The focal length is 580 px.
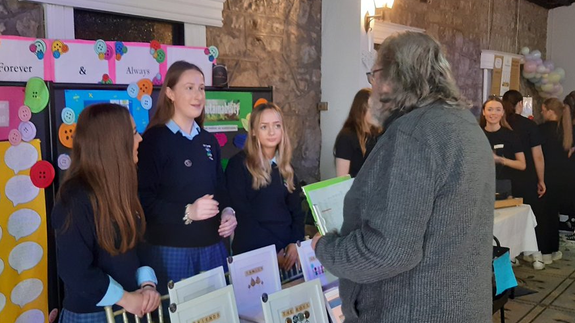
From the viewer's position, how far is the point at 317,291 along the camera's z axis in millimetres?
1786

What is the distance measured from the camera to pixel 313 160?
5178mm

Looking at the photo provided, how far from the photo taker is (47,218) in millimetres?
2545

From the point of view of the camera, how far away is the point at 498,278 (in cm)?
304

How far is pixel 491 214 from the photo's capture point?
1342mm

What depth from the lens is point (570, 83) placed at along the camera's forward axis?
10482 millimetres

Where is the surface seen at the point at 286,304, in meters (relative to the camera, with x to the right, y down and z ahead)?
(0.00, 0.42, 1.68)

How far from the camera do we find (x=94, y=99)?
9.11 ft

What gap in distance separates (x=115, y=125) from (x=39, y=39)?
1192mm

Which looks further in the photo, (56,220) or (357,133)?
(357,133)

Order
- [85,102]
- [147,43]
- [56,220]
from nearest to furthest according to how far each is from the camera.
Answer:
[56,220] → [85,102] → [147,43]

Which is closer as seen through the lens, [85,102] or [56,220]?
[56,220]

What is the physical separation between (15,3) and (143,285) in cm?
171

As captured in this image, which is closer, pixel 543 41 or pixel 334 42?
pixel 334 42

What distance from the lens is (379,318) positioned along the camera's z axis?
4.24 ft

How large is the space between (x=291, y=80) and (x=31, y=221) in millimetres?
2857

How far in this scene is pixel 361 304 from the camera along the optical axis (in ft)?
4.37

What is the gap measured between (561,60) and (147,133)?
10070 millimetres

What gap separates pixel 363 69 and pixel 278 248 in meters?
2.72

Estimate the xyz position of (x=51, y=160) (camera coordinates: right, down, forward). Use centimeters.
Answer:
(-107, 0, 259)

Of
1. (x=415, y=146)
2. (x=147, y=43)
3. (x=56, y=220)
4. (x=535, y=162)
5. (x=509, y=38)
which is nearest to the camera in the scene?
(x=415, y=146)

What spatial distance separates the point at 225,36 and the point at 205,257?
2.17 metres

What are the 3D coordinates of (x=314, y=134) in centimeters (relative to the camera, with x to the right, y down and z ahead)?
(24, -24, 520)
